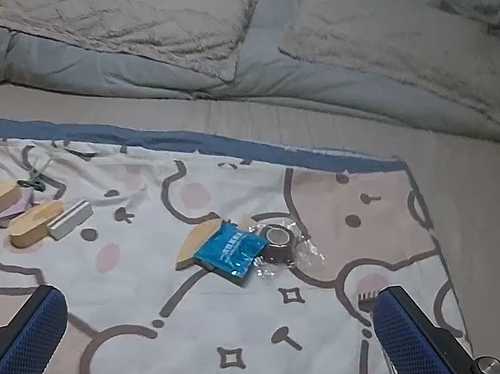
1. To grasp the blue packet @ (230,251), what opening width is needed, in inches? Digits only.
2.3
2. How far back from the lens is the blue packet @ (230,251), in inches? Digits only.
16.6
